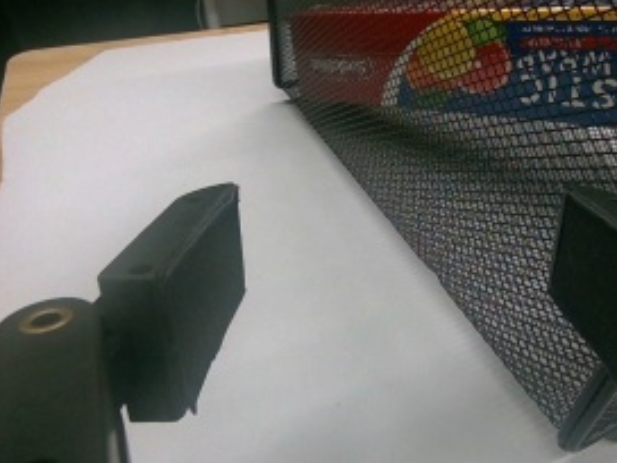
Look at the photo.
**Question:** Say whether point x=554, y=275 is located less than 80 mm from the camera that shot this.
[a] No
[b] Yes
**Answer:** [a]

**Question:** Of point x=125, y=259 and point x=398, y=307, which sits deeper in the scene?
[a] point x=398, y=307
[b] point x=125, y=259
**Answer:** [a]

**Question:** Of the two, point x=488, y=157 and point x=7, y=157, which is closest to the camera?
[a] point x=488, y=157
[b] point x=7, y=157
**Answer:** [a]

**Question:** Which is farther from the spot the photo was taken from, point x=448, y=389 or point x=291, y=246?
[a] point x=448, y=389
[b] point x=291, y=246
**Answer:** [b]

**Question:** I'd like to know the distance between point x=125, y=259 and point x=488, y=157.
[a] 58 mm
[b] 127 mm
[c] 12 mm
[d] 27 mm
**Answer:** [b]

